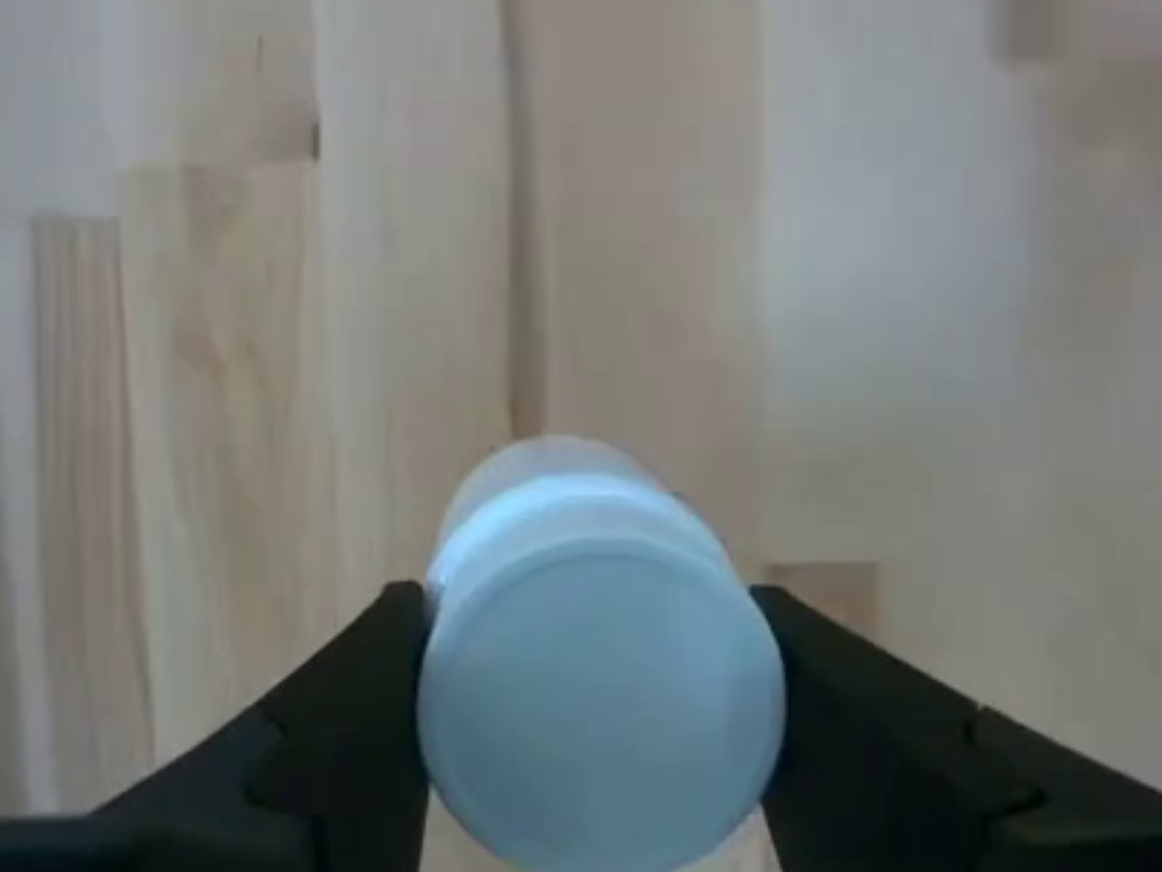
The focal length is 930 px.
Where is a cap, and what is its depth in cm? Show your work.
Position in the image: (447, 695)
Endpoints: (426, 650), (779, 672)
Apparent size = √((779 - 426)² + (672 - 650)²) = 354 px
Physical size ≈ 3.4 cm
Depth = focal length × physical size / apparent size = 930 × 3.4 / 354 = 8.9 cm
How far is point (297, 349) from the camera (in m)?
0.197
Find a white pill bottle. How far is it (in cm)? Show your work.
Position in the image: (599, 703)
Endpoints: (426, 648), (782, 676)
Apparent size = √((782 - 426)² + (676 - 648)²) = 357 px
Physical size ≈ 3.4 cm
Depth = focal length × physical size / apparent size = 930 × 3.4 / 357 = 8.9 cm
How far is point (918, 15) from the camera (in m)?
0.179
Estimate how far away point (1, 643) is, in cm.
21.1
